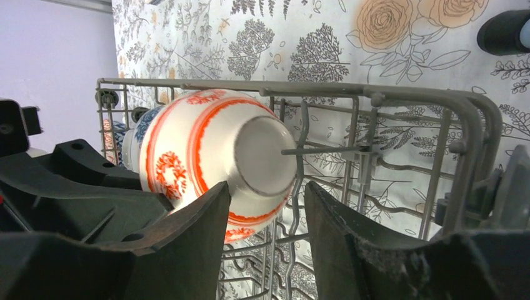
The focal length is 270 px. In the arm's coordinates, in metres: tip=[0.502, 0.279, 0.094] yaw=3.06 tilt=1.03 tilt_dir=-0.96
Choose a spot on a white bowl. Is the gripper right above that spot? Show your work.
White bowl: at (217, 137)
Where the gripper would land: (266, 186)
Offset right in the picture ≈ -0.018 m
Offset up in the picture ≈ 0.027 m
Picture right, in the arm's axes = (cos(yaw), sin(yaw)) = (cos(3.06), sin(3.06)) = (-0.997, 0.082)
Picture up, in the arm's axes = (-sin(yaw), cos(yaw)) = (-0.082, -0.997)
Move = offset right × picture right + offset up × picture up = -0.018 × (-0.997, 0.082) + 0.027 × (-0.082, -0.997) = (0.016, -0.028) m
Target = tip + move = (0.502, 0.279) + (0.016, -0.028) = (0.518, 0.251) m
Length of the move = √(0.016² + (-0.028)²) = 0.032 m
Lined up (within 0.02 m)? 0.032 ≥ 0.02, so no
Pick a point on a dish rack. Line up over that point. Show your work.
Dish rack: at (256, 257)
Where the gripper would land: (266, 186)
Offset right in the picture ≈ -0.114 m
Offset up in the picture ≈ -0.125 m
Picture right, in the arm's axes = (cos(yaw), sin(yaw)) = (cos(3.06), sin(3.06)) = (-0.997, 0.082)
Picture up, in the arm's axes = (-sin(yaw), cos(yaw)) = (-0.082, -0.997)
Move = offset right × picture right + offset up × picture up = -0.114 × (-0.997, 0.082) + (-0.125) × (-0.082, -0.997) = (0.124, 0.115) m
Target = tip + move = (0.502, 0.279) + (0.124, 0.115) = (0.626, 0.394) m
Length of the move = √(0.124² + 0.115²) = 0.169 m
Already lined up (within 0.02 m)? 0.169 ≥ 0.02, so no
